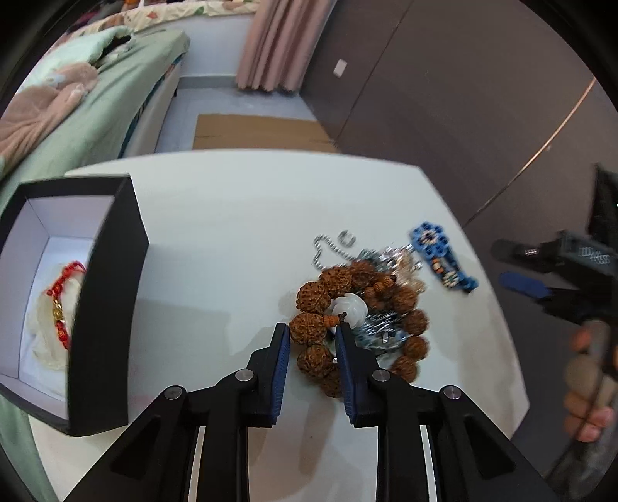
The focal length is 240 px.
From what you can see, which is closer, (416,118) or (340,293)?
(340,293)

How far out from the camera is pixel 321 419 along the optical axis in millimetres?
112

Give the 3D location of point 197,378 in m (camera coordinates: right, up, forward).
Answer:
(-0.058, -0.056, 0.103)

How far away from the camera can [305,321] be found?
119 mm

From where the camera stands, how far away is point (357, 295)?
137 mm

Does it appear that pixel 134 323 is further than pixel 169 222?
No

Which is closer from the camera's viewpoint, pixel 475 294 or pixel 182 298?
pixel 182 298

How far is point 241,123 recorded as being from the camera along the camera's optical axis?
939 mm

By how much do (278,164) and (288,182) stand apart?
26mm

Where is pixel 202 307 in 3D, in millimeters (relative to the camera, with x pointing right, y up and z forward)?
(-60, -22, 122)

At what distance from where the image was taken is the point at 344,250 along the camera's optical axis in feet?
0.574

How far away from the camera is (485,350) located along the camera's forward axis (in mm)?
172

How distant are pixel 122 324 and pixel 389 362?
6.13 inches

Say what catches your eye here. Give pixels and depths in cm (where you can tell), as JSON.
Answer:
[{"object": "red string bracelet", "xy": [58, 305]}, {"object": "white pendant", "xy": [350, 307], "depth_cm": 12.6}, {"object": "dark wardrobe wall", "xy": [464, 96], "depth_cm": 42.8}, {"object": "blue braided bracelet", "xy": [442, 260]}, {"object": "black box", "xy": [104, 293]}, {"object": "white table", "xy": [232, 216], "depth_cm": 15.8}]

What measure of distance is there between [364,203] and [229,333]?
0.525 feet

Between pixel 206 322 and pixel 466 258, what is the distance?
0.257 m

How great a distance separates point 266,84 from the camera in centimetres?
109.1

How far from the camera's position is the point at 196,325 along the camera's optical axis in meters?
0.116
